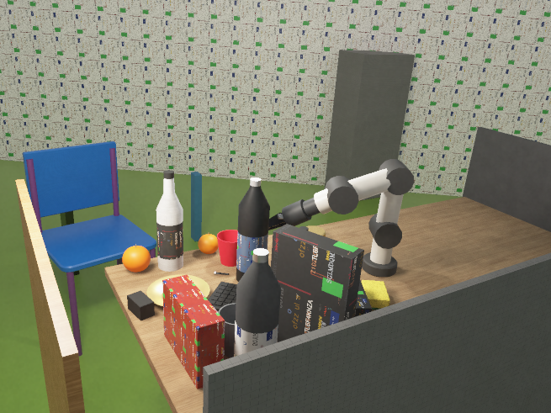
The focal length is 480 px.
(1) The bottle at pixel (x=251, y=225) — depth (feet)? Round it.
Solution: 4 feet
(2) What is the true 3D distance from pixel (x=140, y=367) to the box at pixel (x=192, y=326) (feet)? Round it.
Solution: 4 feet
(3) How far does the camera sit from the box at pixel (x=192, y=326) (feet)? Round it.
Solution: 3 feet
